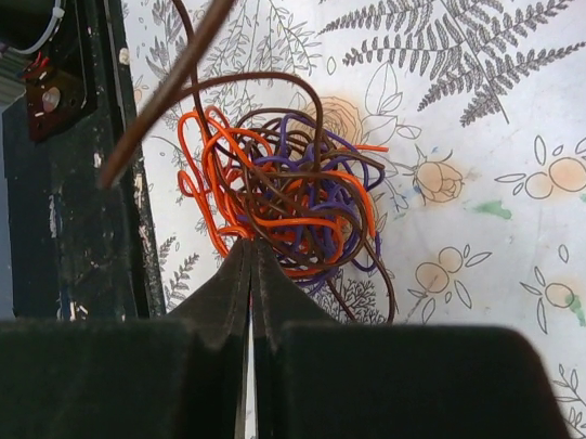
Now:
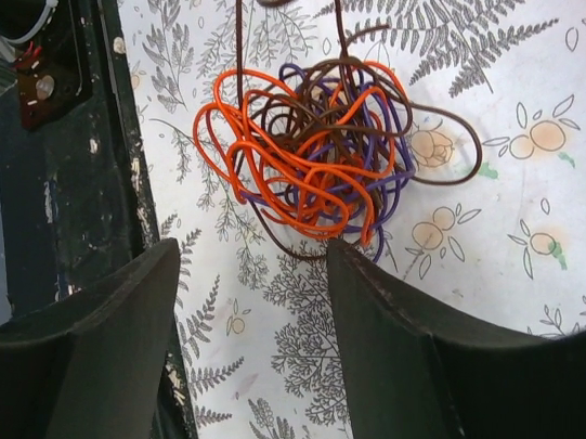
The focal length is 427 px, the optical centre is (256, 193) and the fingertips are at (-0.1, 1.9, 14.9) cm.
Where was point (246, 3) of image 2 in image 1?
[250, 17]
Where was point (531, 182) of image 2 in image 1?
[548, 225]
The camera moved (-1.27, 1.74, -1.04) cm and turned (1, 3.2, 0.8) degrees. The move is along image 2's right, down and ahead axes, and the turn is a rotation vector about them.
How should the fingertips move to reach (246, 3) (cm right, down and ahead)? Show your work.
In image 1: (250, 17)
Lens distortion: small
With the camera's turn undone = (250, 17) rotated by (-1, -3.2, -0.8) degrees = (224, 25)
Shift in x = 224 - 246 = -22 px
Pixels from centre = 224 - 256 = -32 px
Depth = (focal length * move right - pixels from centre * move ahead) / shift = (427 * (-1.27) - (-32) * (-1.04)) / (-22) = (-542.29 - 33.28) / (-22) = -575.57 / (-22) = 26.2 cm
Right of the camera = (x - centre x) * depth / focal length = (246 - 256) * 26.2 / 427 = -0.6 cm
Down from the camera = (y - centre y) * depth / focal length = (3 - 193) * 26.2 / 427 = -11.7 cm
From the fingertips = (right, down, depth) - fingertips = (-0.6, -11.7, 26.2) - (-0.1, 1.9, 14.9) = (-0.5, -13.6, 11.3) cm
Between the fingers? no
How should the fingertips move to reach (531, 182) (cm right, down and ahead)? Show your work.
In image 1: (548, 225)
Lens distortion: small
With the camera's turn undone = (548, 225) rotated by (-1, -3.2, -0.8) degrees = (515, 227)
Shift in y = 227 - 182 = 45 px
Pixels from centre = 227 - 193 = 34 px
Depth = (focal length * move down - pixels from centre * move ahead) / shift = (427 * 1.74 - 34 * (-1.04)) / 45 = (742.98 - (-35.36)) / 45 = 778.34 / 45 = 17.3 cm
Right of the camera: about 11.3 cm
Down from the camera: about -0.4 cm
From the fingertips = (right, down, depth) - fingertips = (11.3, -0.4, 17.3) - (-0.1, 1.9, 14.9) = (11.4, -2.3, 2.4) cm
Between the fingers? no
